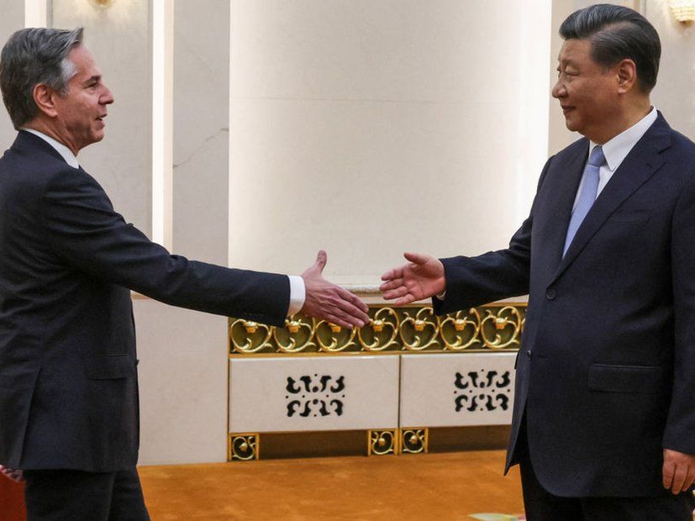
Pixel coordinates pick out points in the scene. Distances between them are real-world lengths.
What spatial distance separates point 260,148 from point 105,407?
10.8ft

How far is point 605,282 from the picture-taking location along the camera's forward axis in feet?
8.09

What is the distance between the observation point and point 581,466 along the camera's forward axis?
2.49 meters

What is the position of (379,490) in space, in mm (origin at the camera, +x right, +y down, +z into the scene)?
(151, 1086, 4964)

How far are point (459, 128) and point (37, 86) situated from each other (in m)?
3.62

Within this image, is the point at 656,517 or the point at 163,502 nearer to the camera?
the point at 656,517

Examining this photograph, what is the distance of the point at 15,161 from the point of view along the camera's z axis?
8.46 feet

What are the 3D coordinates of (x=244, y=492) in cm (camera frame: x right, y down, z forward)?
(-48, 108, 489)

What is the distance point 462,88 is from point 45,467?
400 centimetres

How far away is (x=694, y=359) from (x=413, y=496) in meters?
2.70

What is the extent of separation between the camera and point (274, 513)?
15.0 feet

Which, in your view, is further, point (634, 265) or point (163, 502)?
point (163, 502)

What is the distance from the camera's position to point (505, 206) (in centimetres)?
604

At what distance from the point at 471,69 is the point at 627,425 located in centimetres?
378

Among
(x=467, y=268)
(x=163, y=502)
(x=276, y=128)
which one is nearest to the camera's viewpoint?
(x=467, y=268)

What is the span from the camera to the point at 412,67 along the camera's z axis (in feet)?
19.1

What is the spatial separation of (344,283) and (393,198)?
24.1 inches

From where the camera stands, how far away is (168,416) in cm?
537

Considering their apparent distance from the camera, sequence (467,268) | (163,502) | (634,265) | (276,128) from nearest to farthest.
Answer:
(634,265)
(467,268)
(163,502)
(276,128)

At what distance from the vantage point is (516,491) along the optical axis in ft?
16.2

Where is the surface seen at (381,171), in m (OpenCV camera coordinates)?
(0.19, -0.50, 5.84)

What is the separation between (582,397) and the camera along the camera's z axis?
8.16ft

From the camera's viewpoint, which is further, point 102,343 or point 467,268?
point 467,268
